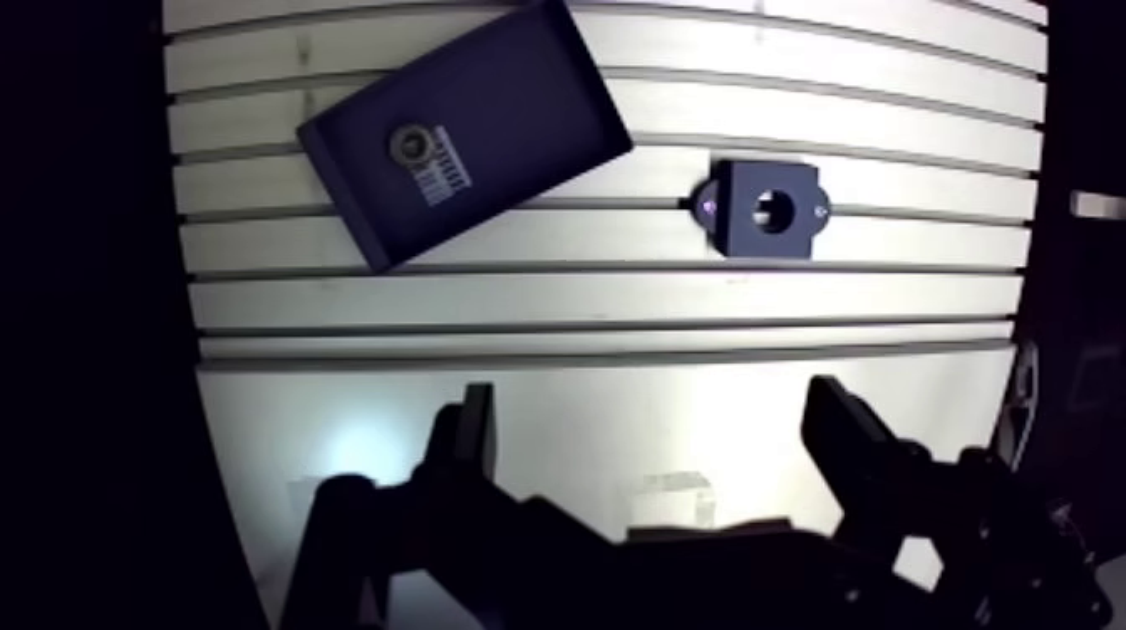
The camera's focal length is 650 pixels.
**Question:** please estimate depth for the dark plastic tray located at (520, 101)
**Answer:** 0.446 m or so.

